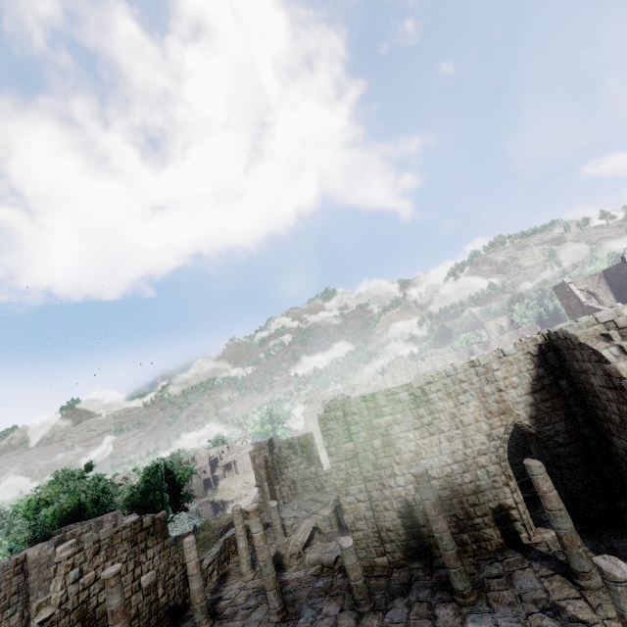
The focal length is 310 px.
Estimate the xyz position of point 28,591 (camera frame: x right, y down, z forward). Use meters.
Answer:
(-17.28, 16.86, 19.03)

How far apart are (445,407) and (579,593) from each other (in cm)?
639

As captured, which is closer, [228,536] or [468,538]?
[468,538]

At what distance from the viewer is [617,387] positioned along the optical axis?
893 centimetres

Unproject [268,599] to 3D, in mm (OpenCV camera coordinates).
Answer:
(-1693, 10846, 11906)

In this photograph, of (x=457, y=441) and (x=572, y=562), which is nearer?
(x=572, y=562)

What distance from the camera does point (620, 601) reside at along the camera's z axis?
6.23 m

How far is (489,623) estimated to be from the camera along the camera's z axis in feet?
28.9

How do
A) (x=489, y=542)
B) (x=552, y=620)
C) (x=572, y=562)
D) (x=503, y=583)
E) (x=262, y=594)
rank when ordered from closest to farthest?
(x=552, y=620)
(x=572, y=562)
(x=503, y=583)
(x=489, y=542)
(x=262, y=594)

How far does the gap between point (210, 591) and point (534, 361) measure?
19.0 meters

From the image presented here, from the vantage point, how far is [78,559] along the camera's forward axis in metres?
11.9

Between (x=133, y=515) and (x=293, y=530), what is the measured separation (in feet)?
30.2

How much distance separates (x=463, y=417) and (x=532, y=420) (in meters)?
2.48

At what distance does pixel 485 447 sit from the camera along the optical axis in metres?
12.9

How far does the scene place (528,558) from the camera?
1094cm

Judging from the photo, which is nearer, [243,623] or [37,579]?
[243,623]

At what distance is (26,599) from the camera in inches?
741

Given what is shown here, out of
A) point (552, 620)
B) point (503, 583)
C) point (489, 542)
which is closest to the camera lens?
point (552, 620)

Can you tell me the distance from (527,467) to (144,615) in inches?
642

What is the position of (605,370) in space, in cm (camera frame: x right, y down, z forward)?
(856, 168, 918)

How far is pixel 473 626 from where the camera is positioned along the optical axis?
8.88 m

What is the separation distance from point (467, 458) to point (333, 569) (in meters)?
7.92

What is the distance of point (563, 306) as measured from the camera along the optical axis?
31375 mm
